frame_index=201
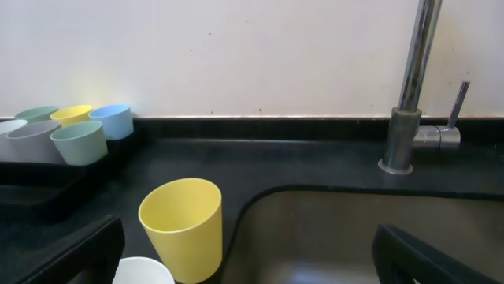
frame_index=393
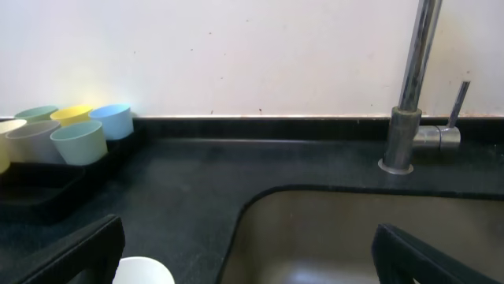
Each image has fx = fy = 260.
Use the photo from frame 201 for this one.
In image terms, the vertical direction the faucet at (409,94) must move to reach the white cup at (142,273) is down.
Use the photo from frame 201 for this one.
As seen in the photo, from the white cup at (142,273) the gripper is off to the right.
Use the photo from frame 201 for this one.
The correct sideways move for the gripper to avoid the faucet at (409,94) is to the left.
